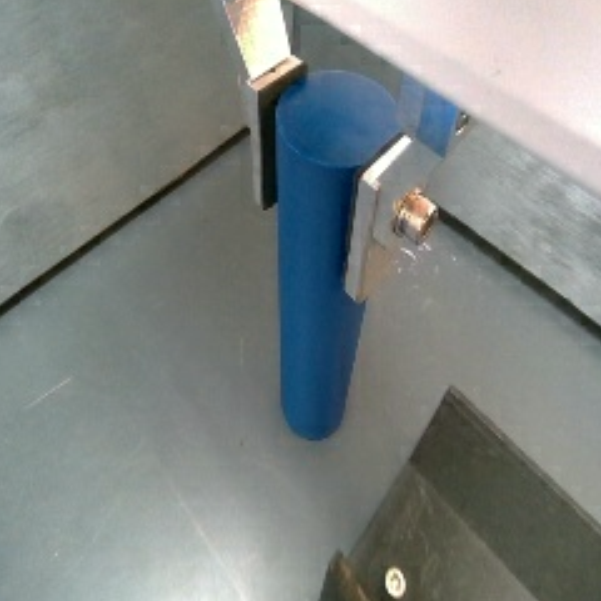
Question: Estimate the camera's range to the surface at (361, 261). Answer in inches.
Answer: About 5.1 in.

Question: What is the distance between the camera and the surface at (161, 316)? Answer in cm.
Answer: 27.3 cm.

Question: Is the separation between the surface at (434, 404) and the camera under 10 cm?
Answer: no

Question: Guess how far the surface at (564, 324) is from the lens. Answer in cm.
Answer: Somewhere near 27.6 cm.

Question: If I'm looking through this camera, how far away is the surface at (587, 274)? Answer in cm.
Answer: About 26.9 cm from the camera.

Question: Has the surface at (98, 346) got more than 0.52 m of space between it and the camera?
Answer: no

